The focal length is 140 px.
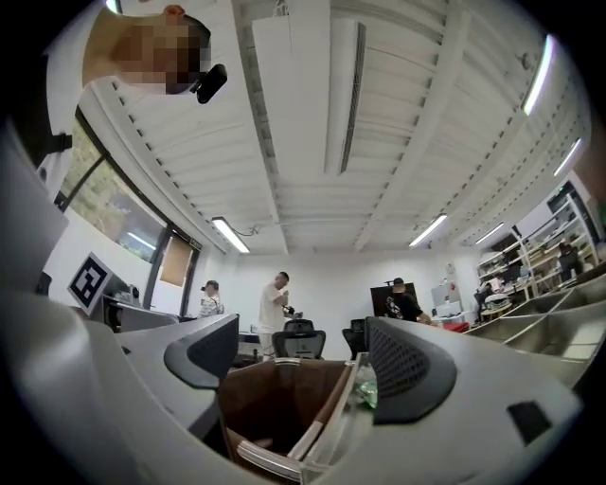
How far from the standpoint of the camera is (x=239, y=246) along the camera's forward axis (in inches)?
107.63

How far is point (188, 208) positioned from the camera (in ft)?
7.056

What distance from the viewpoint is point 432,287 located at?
10.770 feet

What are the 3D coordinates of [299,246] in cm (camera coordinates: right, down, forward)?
(-16.3, 8.2, 381.9)

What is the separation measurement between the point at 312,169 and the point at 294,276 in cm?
263.7

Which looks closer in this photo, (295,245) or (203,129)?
(203,129)

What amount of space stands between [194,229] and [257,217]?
136.7 cm

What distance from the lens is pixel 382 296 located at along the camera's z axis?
2.792 metres

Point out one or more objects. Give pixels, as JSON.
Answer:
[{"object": "bag", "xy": [275, 398]}]

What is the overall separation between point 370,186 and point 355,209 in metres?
0.578

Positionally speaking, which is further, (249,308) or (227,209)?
(249,308)

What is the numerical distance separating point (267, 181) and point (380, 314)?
3.196 metres

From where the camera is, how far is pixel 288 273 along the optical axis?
11.611 ft

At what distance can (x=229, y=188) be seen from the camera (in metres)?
1.982

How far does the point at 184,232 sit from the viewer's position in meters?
2.546

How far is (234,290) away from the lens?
3307mm

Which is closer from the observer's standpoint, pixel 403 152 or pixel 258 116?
pixel 258 116

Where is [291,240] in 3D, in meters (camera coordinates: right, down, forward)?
(-0.359, -0.088, 3.492)
